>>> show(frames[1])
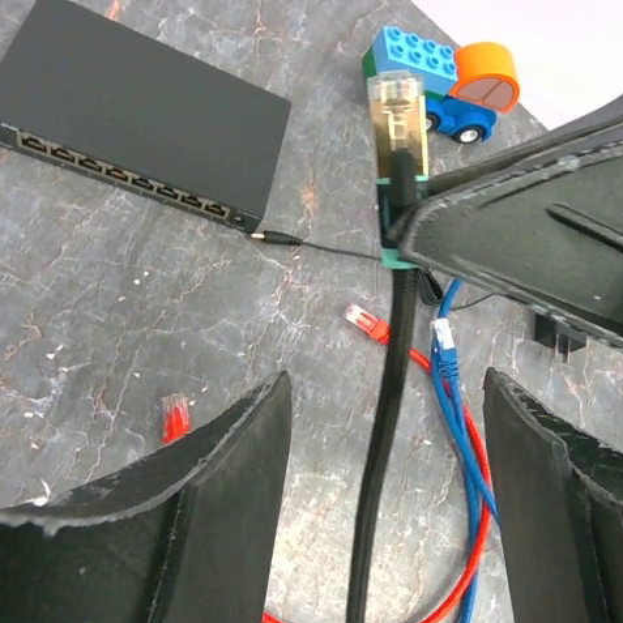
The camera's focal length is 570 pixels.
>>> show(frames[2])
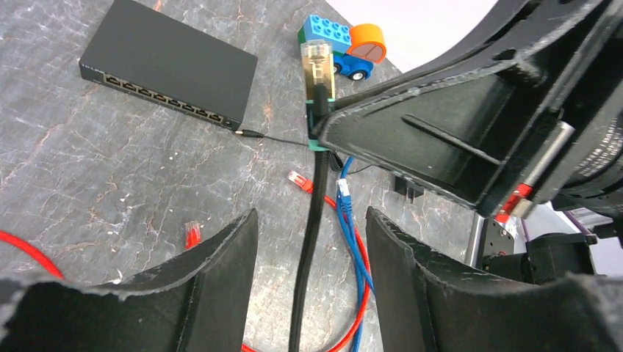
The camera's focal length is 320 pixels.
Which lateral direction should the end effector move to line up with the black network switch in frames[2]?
left
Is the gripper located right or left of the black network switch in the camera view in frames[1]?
right
